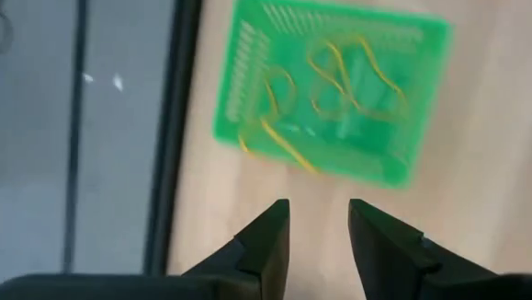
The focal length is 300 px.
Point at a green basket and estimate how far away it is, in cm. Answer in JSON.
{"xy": [334, 65], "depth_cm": 25.4}
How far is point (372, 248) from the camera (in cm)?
8.5
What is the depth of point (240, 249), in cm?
6.7
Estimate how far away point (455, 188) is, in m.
0.244
